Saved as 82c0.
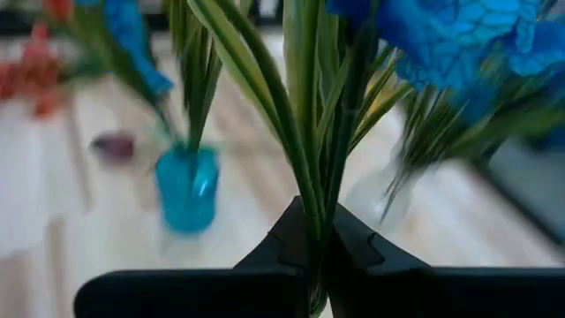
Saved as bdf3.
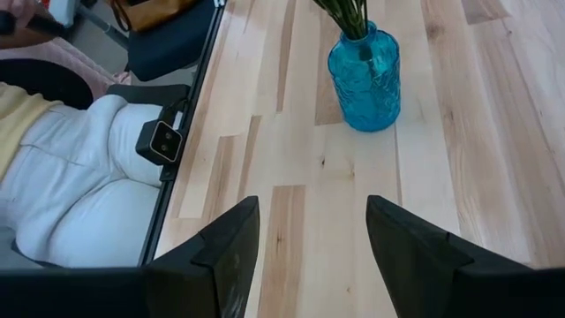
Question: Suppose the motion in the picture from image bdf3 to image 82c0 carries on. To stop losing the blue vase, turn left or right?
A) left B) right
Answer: A

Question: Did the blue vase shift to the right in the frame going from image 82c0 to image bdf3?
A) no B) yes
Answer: B

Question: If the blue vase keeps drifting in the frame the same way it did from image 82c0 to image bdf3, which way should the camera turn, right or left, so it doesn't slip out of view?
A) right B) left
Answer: A

